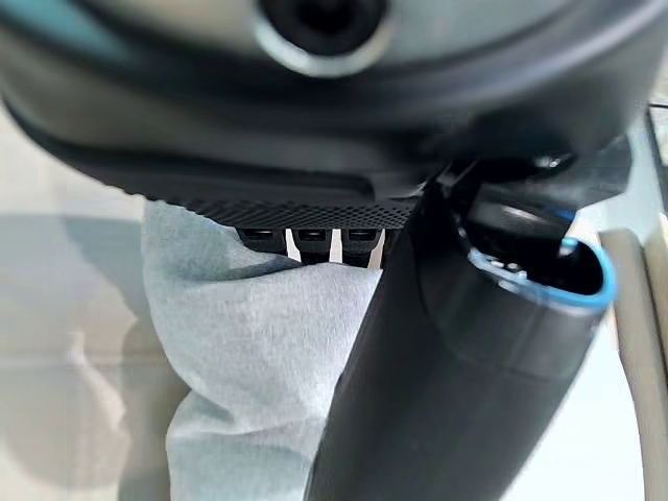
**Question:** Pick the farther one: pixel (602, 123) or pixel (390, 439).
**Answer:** Pixel (390, 439)

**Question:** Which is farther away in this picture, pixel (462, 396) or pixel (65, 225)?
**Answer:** Pixel (65, 225)

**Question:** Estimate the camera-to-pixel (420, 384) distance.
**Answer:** Approximately 2.6 in

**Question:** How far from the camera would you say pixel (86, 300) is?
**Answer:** Approximately 6.1 in

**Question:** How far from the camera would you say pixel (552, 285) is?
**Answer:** Approximately 2.4 in

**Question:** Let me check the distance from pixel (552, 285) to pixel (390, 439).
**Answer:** Approximately 1.9 in

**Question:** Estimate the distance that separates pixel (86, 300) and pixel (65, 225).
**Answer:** Approximately 1.4 in

